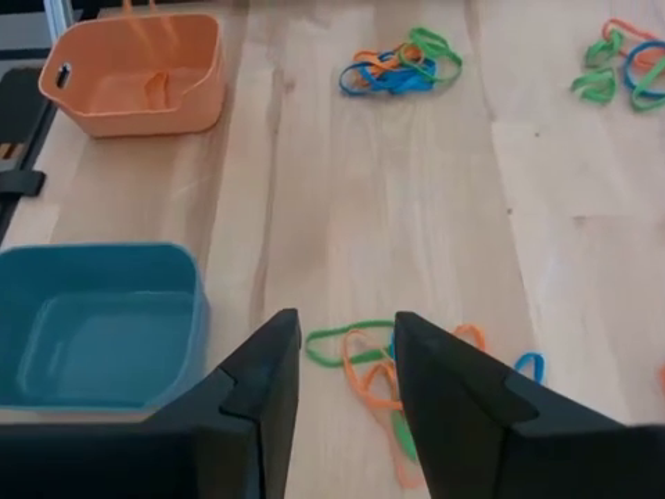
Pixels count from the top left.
- Suppose the orange basket seen at x=118, y=53 moved straight down the image without any sideways drift. Would it end up in the left half of the frame?
- Yes.
- Would panning the wrist camera slightly right bring the orange basket seen at x=118, y=53 nearer the image centre?
- No.
